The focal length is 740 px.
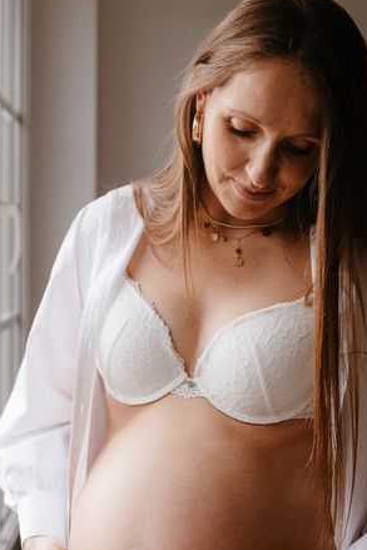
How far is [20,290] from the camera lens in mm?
2269

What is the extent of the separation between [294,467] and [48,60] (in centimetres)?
165

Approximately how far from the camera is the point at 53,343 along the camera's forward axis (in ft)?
3.86

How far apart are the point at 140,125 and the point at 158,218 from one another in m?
1.28

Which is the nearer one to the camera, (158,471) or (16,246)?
(158,471)

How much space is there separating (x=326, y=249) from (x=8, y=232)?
1.46 m

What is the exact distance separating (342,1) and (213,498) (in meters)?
1.87

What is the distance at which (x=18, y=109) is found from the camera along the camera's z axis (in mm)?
2245

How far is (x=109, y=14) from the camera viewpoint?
237 centimetres

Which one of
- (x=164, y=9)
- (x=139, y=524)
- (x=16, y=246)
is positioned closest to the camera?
(x=139, y=524)

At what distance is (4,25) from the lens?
2.19 meters

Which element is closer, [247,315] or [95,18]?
[247,315]

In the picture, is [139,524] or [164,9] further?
[164,9]

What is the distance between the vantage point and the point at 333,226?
1015 millimetres

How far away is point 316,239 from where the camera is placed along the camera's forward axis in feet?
3.52

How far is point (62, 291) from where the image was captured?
45.9 inches

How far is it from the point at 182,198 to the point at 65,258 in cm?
21

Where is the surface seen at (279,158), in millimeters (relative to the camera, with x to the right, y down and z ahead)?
(132, -159, 1003)

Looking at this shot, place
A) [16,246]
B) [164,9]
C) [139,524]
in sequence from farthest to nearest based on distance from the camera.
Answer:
[164,9]
[16,246]
[139,524]

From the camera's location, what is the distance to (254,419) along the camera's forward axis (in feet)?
3.32

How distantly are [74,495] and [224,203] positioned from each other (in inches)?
19.7

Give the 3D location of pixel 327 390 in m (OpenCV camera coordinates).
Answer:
(0.20, 0.16, 0.99)

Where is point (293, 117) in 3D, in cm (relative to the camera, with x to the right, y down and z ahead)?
(15, -21, 97)
